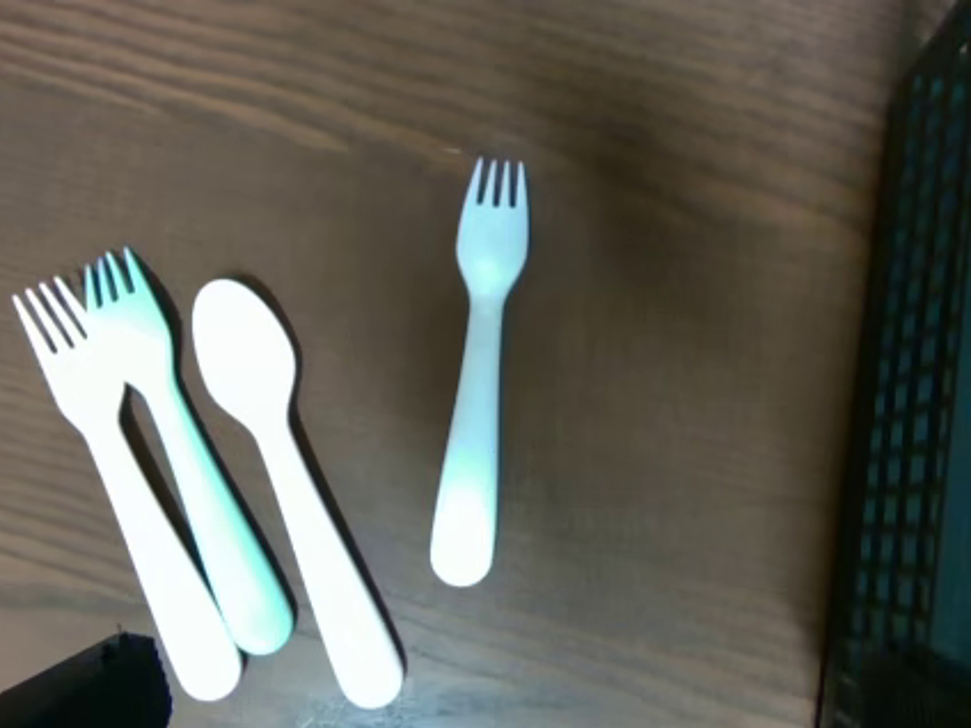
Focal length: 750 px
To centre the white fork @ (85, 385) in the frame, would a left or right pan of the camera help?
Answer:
left
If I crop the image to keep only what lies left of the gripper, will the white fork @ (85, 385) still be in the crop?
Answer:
yes
